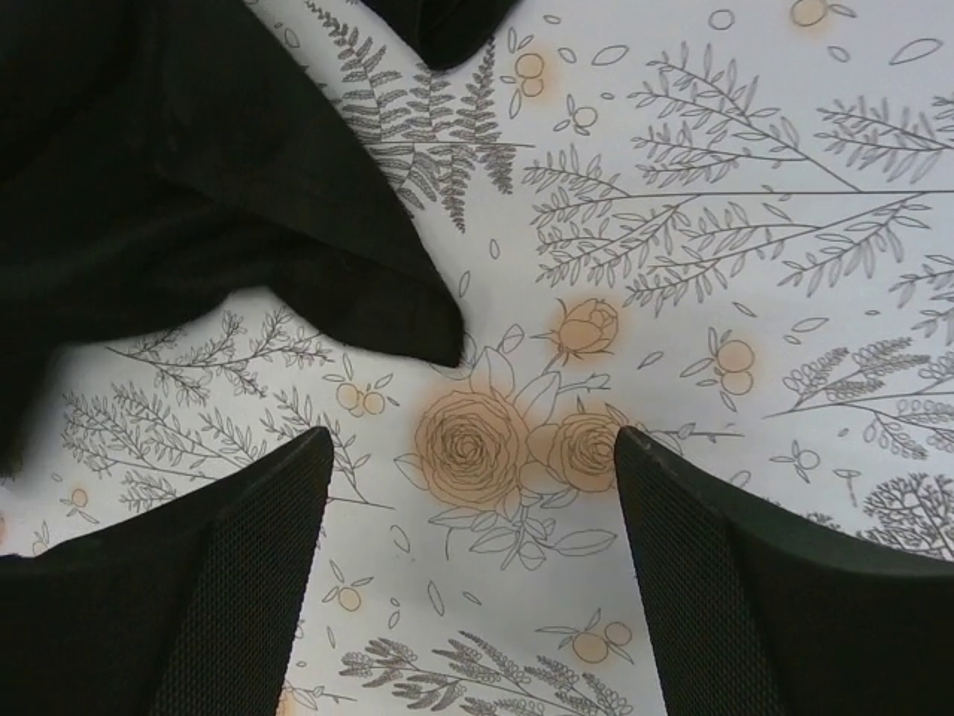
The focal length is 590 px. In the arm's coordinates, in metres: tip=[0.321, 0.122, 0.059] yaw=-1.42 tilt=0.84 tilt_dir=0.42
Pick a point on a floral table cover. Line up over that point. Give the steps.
Floral table cover: pixel (746, 224)
Where the gripper would land: (513, 413)
Offset right in the picture ~ 0.070 m
Offset up in the picture ~ 0.059 m
Picture right, in the arm's axes = (cos(yaw), sin(yaw)) = (cos(-1.42), sin(-1.42)) = (0.150, -0.989)
Picture up, in the arm's axes = (-sin(yaw), cos(yaw)) = (0.989, 0.150)
Move = offset right * picture right + offset up * picture up = 0.070 * (0.150, -0.989) + 0.059 * (0.989, 0.150) = (0.069, -0.060) m
Goal = tip + move = (0.321, 0.122) + (0.069, -0.060) = (0.390, 0.062) m
Distance to move = sqrt(0.069**2 + (-0.060)**2) = 0.091 m
Lined up before the move (within 0.02 m)? 0.091 >= 0.02, so no
